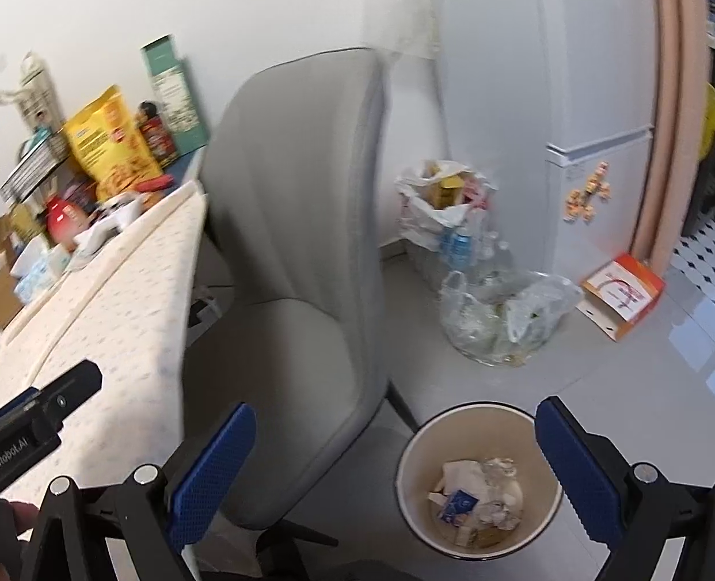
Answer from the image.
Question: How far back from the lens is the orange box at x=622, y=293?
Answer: 88.0 centimeters.

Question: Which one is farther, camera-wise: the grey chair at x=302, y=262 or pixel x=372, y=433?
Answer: Pixel x=372, y=433.

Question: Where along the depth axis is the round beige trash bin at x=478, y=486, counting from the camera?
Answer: 58.9 centimeters.

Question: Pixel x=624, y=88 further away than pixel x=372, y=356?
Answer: Yep.

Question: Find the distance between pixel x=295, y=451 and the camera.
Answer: 51.0 centimeters.

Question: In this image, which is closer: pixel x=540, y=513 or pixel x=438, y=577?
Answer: Pixel x=540, y=513.

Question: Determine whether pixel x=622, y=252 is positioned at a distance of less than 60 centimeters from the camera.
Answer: Nope.

